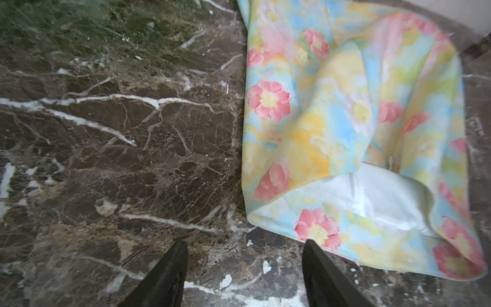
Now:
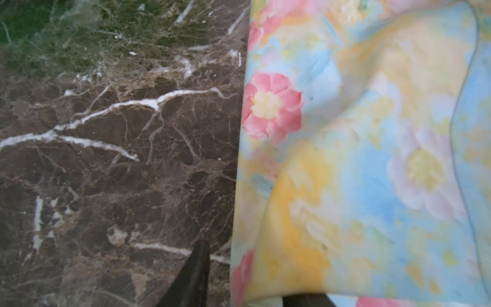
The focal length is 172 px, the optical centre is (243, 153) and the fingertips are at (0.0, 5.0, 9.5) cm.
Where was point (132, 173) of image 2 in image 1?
[128, 155]
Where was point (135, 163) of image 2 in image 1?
[131, 147]
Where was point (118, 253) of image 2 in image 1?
[106, 222]
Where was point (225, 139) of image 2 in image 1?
[212, 141]
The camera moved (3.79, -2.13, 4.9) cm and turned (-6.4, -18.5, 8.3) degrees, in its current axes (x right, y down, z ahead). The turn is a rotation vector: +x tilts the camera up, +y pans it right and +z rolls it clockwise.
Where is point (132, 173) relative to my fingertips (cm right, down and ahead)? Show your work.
In image 1: (128, 155)
Lens distortion: small
Corrected for the turn = (128, 155) rotated by (6.4, 18.5, -8.3) degrees = (196, 147)
Disparity in x = 196 − 132 = 64 px
Pixels from centre = 196 − 243 = -47 px
Depth = (focal length × move right − pixels from centre × move ahead) / disparity = (172 × 3.79 − (-47) × 4.9) / 64 = (651.88 − (-230.3)) / 64 = 882.18 / 64 = 13.8 cm
Right of the camera = (x − centre x) × depth / focal length = (132 − 243) × 13.8 / 172 = -8.9 cm
Down from the camera = (y − centre y) × depth / focal length = (173 − 153) × 13.8 / 172 = 1.6 cm
From the fingertips = (right, down, depth) − fingertips = (-8.9, 1.6, 13.8) − (0.0, 5.0, 9.5) = (-8.9, -3.4, 4.3) cm
Is that point where the fingertips would close? no
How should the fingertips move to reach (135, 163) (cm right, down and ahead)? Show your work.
In image 1: (131, 147)
Lens distortion: small
Corrected for the turn = (131, 147) rotated by (6.4, 18.5, -8.3) degrees = (197, 140)
Disparity in x = 197 − 135 = 62 px
Pixels from centre = 197 − 243 = -46 px
Depth = (focal length × move right − pixels from centre × move ahead) / disparity = (172 × 3.79 − (-46) × 4.9) / 62 = (651.88 − (-225.4)) / 62 = 877.28 / 62 = 14.1 cm
Right of the camera = (x − centre x) × depth / focal length = (135 − 243) × 14.1 / 172 = -8.9 cm
Down from the camera = (y − centre y) × depth / focal length = (163 − 153) × 14.1 / 172 = 0.8 cm
From the fingertips = (right, down, depth) − fingertips = (-8.9, 0.8, 14.1) − (0.0, 5.0, 9.5) = (-8.9, -4.2, 4.6) cm
Is that point where the fingertips would close? no
